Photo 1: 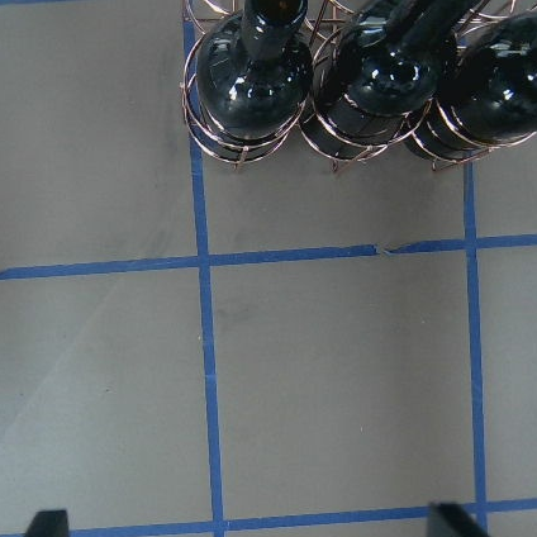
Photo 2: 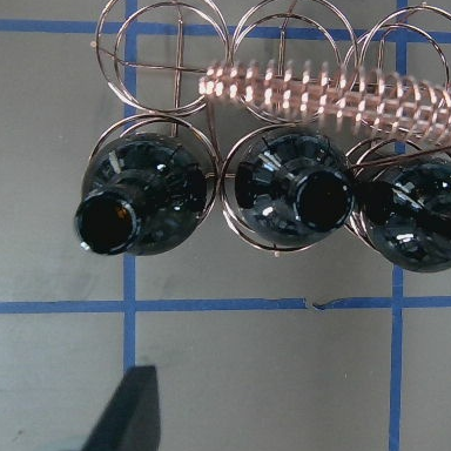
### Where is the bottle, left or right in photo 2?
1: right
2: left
2

